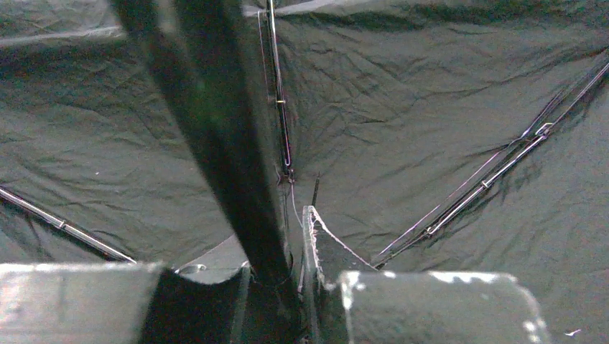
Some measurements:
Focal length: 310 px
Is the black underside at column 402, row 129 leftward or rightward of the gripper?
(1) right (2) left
1
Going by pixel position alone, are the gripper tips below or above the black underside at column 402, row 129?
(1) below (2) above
1
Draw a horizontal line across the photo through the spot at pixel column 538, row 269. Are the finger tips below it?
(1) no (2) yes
1
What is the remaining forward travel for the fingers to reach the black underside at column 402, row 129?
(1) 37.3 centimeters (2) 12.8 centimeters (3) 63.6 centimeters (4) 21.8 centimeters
2
